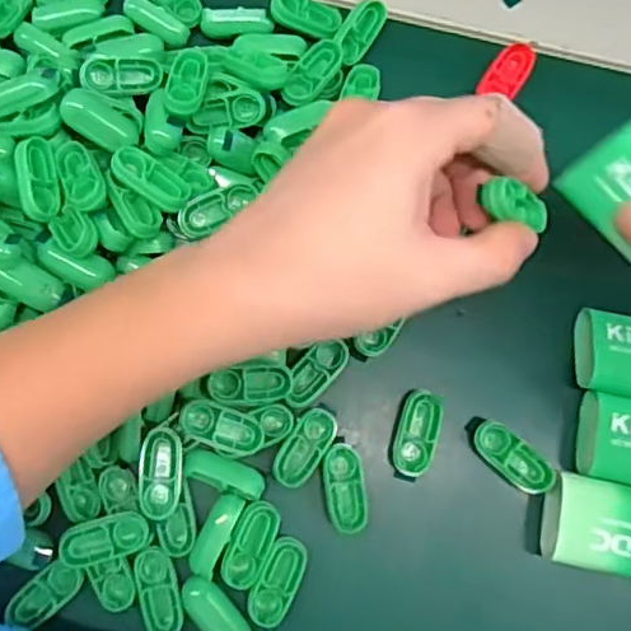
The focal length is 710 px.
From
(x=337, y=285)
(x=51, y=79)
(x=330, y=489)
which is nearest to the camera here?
(x=337, y=285)

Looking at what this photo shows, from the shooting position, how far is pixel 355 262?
0.23 meters

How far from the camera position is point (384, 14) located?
323 millimetres

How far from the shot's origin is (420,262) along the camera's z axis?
0.23 metres

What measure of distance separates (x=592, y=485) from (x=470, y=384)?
0.191 feet

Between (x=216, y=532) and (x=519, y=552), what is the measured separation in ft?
0.42

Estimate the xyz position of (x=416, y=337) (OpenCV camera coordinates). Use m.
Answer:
(0.042, 0.009, 0.318)

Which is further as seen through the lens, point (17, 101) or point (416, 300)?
point (17, 101)

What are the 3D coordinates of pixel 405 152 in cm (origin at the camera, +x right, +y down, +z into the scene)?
(2.7, -5.2, 22.4)

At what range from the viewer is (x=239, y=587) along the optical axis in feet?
0.94

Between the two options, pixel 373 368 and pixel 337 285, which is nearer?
pixel 337 285

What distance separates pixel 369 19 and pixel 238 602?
10.11 inches

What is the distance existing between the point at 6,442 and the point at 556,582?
227mm

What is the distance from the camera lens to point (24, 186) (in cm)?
26.0

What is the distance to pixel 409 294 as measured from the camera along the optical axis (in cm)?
23.6

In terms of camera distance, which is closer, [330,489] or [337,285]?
[337,285]

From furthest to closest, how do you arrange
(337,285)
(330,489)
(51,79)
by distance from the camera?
(330,489)
(51,79)
(337,285)

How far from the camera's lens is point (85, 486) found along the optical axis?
0.28 metres

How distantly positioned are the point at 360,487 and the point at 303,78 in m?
0.17

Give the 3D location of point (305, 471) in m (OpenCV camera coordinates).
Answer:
(-0.005, 0.063, 0.296)

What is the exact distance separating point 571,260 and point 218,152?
0.537ft

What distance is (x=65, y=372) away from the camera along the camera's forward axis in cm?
21.5

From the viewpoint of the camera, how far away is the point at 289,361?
0.986 ft
